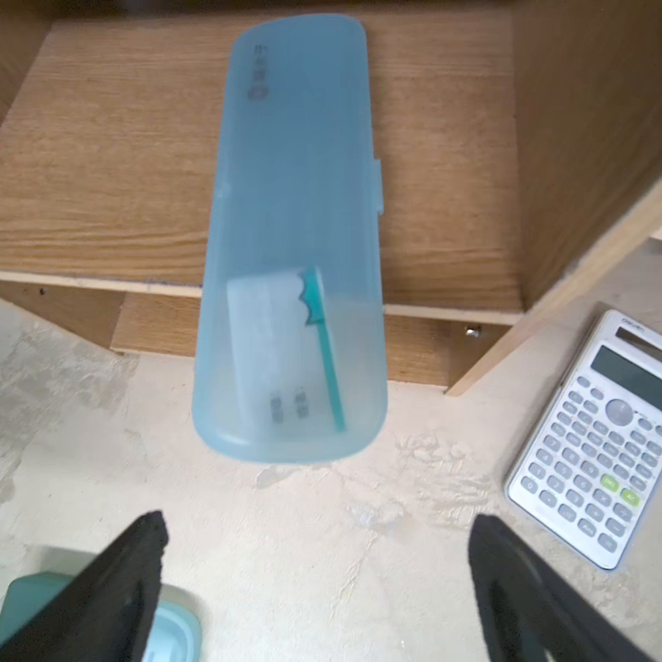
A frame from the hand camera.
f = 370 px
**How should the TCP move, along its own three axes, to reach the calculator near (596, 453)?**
20.7 cm right; 11.3 cm down; 14.8 cm forward

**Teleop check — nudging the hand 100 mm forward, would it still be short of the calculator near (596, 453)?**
Yep

